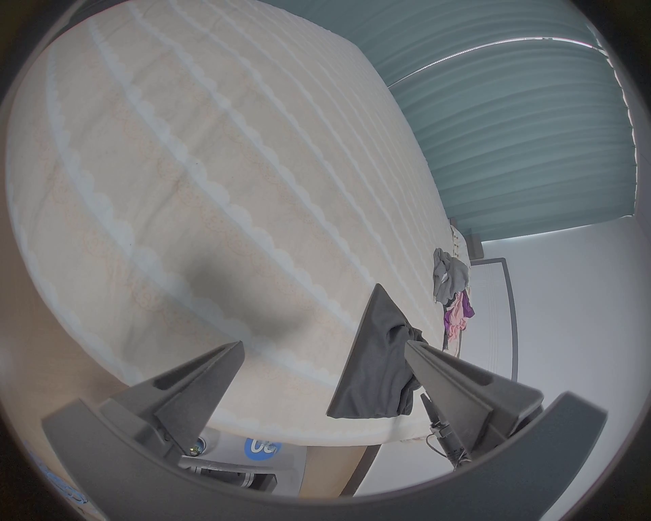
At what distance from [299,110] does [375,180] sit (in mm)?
197

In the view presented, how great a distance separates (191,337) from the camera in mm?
102

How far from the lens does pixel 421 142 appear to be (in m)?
1.162

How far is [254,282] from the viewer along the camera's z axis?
0.478 feet

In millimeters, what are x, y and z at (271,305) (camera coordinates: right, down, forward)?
(-49, 40, 153)

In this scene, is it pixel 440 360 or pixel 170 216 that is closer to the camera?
pixel 440 360

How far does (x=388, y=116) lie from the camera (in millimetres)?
535

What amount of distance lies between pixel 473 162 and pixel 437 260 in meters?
1.199

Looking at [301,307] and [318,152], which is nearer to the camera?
[301,307]

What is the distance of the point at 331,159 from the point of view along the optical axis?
24.2cm

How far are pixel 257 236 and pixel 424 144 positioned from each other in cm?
163.7

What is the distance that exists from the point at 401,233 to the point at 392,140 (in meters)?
0.346

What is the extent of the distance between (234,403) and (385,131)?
0.684m

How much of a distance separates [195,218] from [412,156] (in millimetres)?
852

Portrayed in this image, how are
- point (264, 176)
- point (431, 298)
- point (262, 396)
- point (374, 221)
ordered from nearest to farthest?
point (262, 396)
point (264, 176)
point (374, 221)
point (431, 298)

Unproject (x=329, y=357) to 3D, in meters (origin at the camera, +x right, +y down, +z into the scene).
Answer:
(0.005, 0.114, 0.194)

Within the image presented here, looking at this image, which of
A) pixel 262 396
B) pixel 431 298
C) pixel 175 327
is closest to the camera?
pixel 175 327

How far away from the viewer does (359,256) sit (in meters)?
0.259

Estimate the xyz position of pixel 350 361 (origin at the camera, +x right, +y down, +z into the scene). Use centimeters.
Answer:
(3.4, 13.5, 21.6)

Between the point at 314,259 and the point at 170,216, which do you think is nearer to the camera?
the point at 170,216

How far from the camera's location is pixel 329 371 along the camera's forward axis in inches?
7.47

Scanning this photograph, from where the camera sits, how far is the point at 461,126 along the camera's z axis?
0.907 meters

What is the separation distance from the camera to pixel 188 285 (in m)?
0.107
